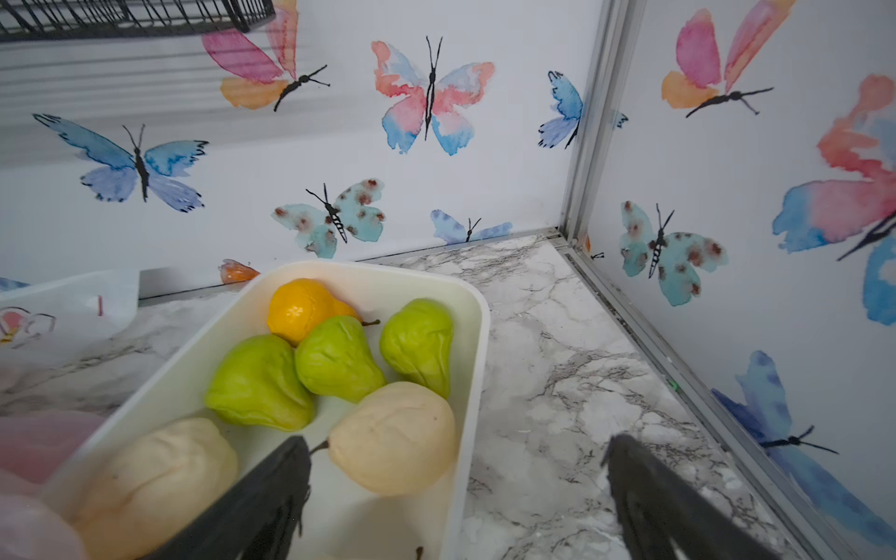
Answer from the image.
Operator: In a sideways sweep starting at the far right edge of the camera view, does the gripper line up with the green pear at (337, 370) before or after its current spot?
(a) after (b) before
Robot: (a)
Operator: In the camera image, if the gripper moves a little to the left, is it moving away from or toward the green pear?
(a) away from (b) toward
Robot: (b)
